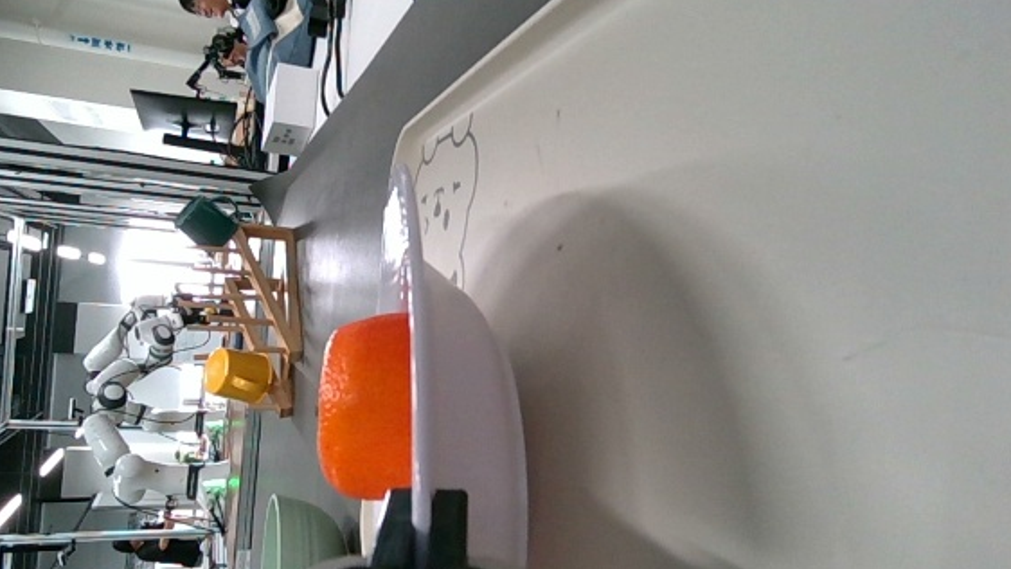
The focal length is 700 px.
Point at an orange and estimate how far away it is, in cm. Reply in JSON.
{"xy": [364, 395], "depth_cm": 21.0}
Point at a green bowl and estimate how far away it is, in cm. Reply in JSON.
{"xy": [303, 535], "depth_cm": 49.7}
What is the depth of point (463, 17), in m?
0.371
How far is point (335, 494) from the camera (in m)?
0.587
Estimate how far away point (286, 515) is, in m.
0.508
